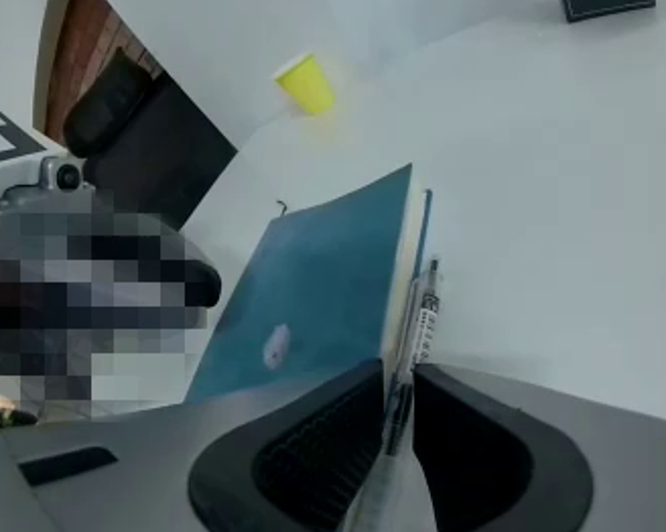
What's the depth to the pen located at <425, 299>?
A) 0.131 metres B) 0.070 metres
A) 0.131 metres
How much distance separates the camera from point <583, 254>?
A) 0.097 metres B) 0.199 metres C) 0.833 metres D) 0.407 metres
A) 0.097 metres
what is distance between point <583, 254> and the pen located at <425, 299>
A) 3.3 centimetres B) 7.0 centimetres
B) 7.0 centimetres
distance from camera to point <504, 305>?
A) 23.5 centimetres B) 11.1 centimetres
B) 11.1 centimetres
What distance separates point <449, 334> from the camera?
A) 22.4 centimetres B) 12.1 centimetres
B) 12.1 centimetres
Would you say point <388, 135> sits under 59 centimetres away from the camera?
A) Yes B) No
A) Yes
